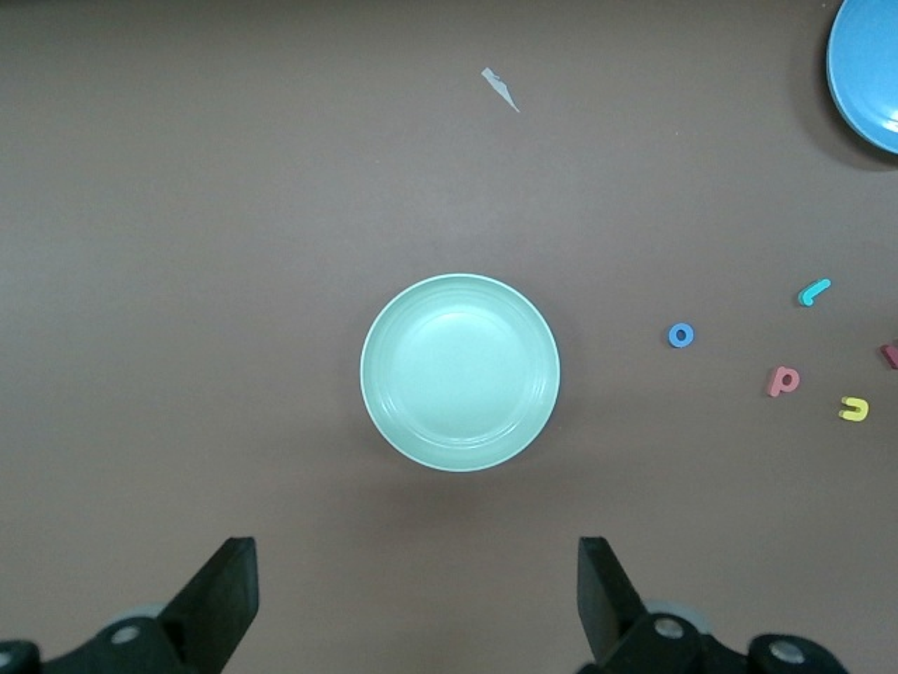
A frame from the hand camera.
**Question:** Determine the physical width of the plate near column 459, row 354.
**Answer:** 7.7 inches

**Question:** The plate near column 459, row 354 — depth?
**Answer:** 22.0 inches

